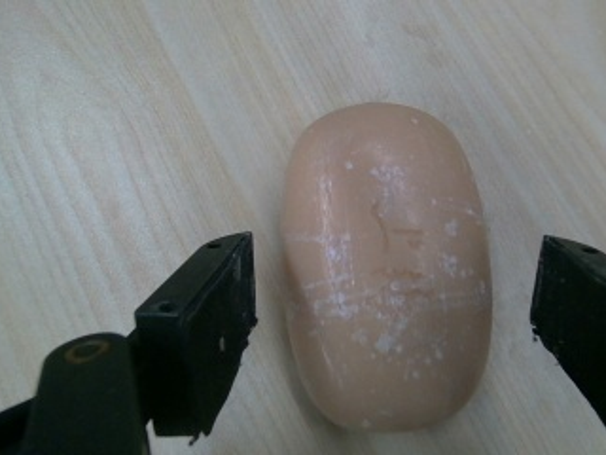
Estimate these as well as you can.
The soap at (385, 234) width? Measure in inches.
about 2.2 inches
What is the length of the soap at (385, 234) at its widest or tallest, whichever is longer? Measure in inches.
about 3.5 inches
